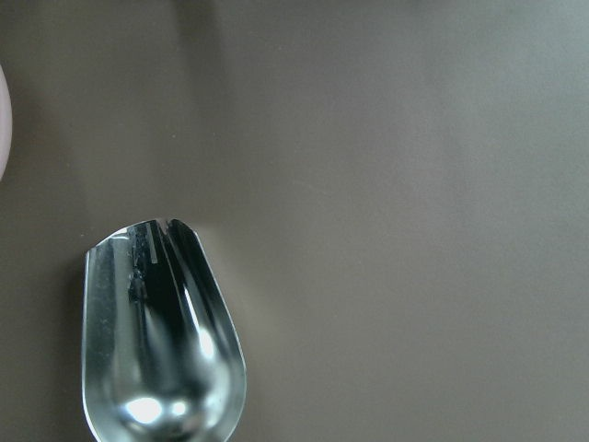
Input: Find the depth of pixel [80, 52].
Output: It's 27 centimeters away.
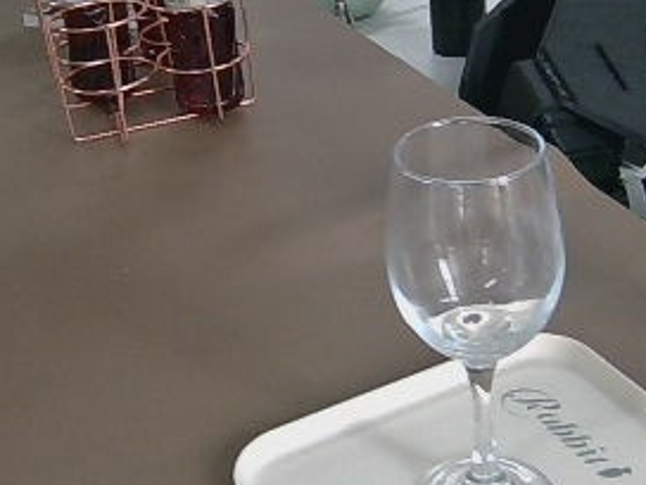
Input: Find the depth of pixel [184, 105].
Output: It's 104 centimeters away.
